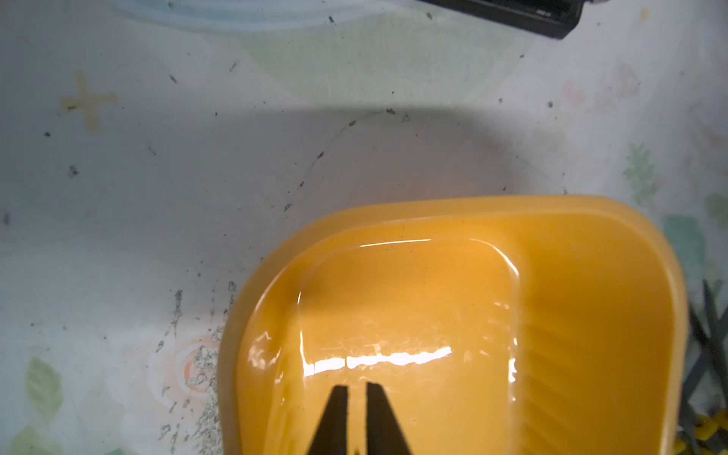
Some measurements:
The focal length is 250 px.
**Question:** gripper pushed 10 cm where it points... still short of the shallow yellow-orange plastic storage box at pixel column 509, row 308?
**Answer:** no

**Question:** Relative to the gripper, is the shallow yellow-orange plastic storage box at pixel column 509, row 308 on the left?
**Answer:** no

